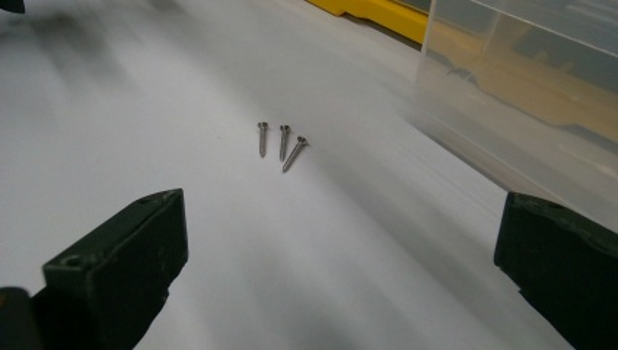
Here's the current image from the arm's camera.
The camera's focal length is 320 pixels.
The distance from the camera to the spot at pixel column 401, row 13 comes out to 232 mm.
For the spot at pixel column 474, row 89 versus the spot at pixel column 18, row 234, closer to the camera is the spot at pixel column 18, row 234.
distance from the spot at pixel column 512, row 104 to the spot at pixel column 475, row 40 is roughly 46 mm
Measured from the camera, the spot at pixel column 147, row 111 is 223 mm away.
Measured from the camera, the spot at pixel column 512, row 104 is 197 mm away.
